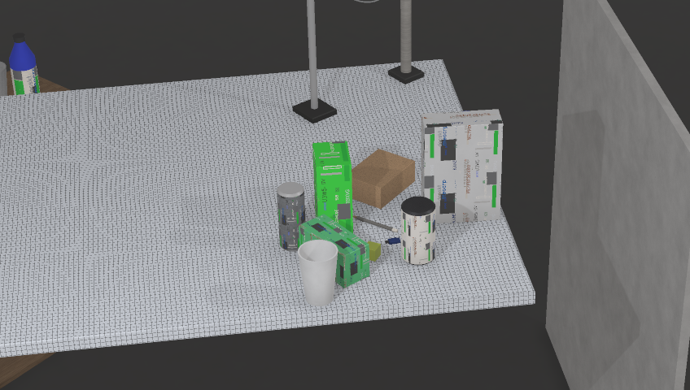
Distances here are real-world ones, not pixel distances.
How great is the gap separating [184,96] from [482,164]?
2.785 ft

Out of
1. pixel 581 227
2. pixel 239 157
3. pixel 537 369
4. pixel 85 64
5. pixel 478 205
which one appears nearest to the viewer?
pixel 478 205

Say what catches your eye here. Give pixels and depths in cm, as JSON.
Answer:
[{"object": "block", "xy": [374, 250], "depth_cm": 314.7}, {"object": "can", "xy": [290, 214], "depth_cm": 314.4}]

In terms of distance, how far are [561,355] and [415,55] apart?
1.76 m

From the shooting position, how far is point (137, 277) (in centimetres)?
313.5

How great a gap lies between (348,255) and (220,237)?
318 millimetres

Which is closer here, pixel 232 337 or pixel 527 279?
pixel 527 279

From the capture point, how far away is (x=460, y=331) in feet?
14.26

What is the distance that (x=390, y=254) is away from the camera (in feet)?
10.43

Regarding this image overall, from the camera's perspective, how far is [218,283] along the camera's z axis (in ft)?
10.21

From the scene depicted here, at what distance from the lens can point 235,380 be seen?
4.19 metres

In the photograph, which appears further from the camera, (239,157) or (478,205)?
(239,157)

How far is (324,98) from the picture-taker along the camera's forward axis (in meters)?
3.71

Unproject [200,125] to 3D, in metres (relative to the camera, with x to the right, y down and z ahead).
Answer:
(-0.321, -0.155, 3.620)

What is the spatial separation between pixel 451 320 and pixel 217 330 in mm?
1474

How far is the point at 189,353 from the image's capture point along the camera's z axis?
4.29m

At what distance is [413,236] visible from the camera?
10.196 feet

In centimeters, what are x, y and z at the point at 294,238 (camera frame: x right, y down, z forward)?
(-9.8, 8.5, 317.5)
